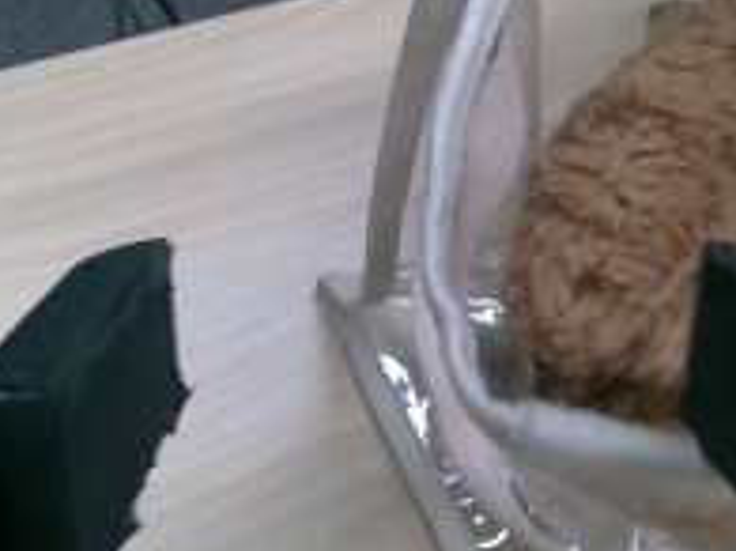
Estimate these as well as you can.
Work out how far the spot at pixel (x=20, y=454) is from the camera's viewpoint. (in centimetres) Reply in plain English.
6.9 cm from the camera.
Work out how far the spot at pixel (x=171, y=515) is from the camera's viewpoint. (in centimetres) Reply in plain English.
The depth is 26.5 cm.
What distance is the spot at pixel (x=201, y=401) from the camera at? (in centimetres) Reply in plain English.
Depth: 28.5 cm.
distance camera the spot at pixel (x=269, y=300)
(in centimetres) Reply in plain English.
That's 30.8 cm.
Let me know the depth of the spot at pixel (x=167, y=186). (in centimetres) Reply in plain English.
It's about 32.5 cm away.
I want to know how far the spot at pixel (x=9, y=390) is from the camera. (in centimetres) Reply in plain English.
The depth is 6.9 cm.
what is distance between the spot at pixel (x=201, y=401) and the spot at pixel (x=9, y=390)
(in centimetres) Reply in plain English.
The distance is about 22.0 cm.
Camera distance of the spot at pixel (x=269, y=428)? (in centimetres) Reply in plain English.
Estimated at 28.4 cm.
